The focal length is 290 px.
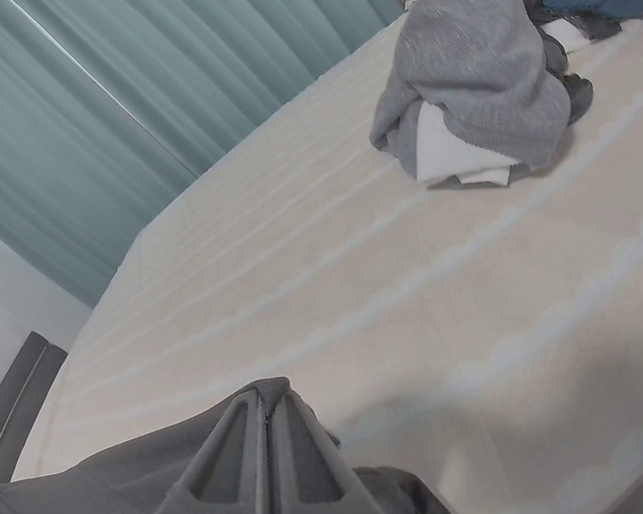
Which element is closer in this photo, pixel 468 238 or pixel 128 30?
pixel 468 238

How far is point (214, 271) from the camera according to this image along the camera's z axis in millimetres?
408

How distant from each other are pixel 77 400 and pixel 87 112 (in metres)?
1.41

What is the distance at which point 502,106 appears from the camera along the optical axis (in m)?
0.17

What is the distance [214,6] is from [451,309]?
139.7 centimetres

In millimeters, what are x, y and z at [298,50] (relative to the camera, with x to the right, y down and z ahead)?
(-64, -907, 1097)

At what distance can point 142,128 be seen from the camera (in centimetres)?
117.2

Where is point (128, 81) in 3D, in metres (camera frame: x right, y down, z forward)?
(-0.875, -0.841, 1.011)

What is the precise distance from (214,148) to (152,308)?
1.07 m

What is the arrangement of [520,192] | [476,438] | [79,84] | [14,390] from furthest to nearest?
[14,390] > [79,84] > [520,192] > [476,438]

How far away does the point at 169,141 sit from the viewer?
48.74 inches

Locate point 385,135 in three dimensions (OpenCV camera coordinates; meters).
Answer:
(0.079, -0.139, 0.323)

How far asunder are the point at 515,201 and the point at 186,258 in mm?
533

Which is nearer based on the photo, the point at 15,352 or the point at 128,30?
the point at 128,30

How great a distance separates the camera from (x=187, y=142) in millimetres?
1258

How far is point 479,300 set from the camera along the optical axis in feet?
0.55

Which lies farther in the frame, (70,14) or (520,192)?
(70,14)

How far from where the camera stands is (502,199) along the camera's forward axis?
0.20 metres

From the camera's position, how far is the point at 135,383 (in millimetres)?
335

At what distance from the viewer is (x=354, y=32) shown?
109.2 cm

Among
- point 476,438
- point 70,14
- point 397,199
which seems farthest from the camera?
point 70,14

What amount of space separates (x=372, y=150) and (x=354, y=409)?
0.971 feet

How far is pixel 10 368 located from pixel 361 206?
2.48 meters
